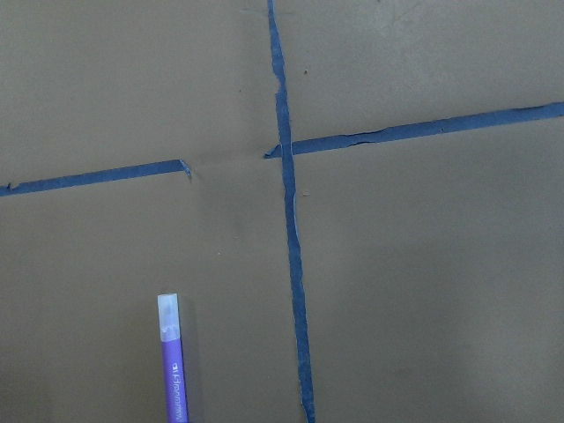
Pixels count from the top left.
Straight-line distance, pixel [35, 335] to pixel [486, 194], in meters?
0.396 m
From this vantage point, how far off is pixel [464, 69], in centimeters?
28.8 cm
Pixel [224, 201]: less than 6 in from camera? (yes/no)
no
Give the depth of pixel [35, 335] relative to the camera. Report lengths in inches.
14.5 in
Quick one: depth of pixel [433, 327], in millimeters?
286 mm
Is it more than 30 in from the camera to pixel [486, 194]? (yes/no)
no
